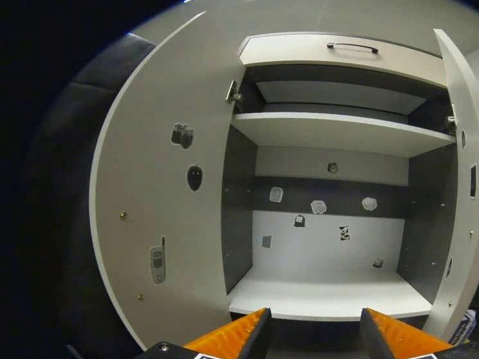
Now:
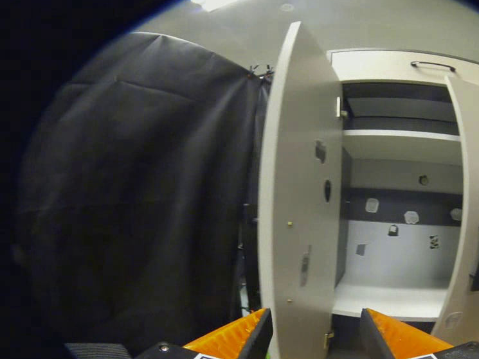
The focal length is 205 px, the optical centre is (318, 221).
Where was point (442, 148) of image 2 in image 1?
[349, 133]
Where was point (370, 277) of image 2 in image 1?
[276, 271]
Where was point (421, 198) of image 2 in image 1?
[330, 186]
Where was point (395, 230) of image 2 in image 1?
[301, 221]
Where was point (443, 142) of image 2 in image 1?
[349, 125]
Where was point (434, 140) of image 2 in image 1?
[337, 122]
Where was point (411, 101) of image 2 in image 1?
[325, 84]
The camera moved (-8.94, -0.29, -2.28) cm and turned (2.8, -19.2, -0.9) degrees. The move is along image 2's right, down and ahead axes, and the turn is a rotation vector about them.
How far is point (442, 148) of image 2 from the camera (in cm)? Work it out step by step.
Same point in image 1: (349, 133)
Lens distortion: too large to triangulate
Depth ≈ 40.1 cm
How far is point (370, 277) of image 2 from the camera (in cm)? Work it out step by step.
Same point in image 1: (276, 271)
Lens distortion: too large to triangulate
Depth ≈ 63.1 cm
